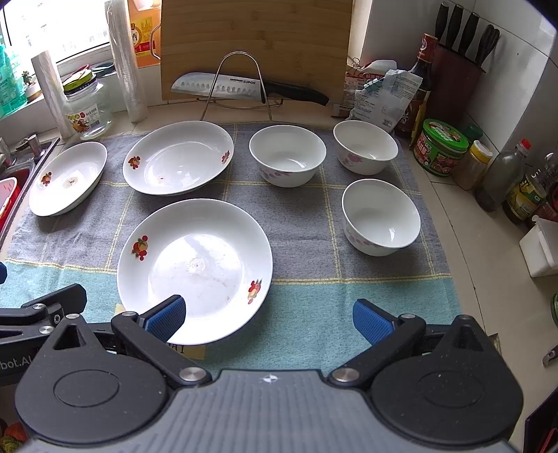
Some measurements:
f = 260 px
| depth at the worktop at x=488, y=286 (metres) | 0.295 |
| dist pixel x=394, y=353 to pixel x=174, y=45 (metres) | 0.522 |
| point-to-point distance the worktop at x=488, y=286–pixel x=251, y=120 (metres) | 0.515 |
| straight-line distance pixel x=113, y=165 to pixel x=82, y=103 (metres) | 0.186 |
| pixel x=251, y=120 distance to camera (metres) | 0.465 |
| pixel x=113, y=165 range from camera (metres) | 0.379 |
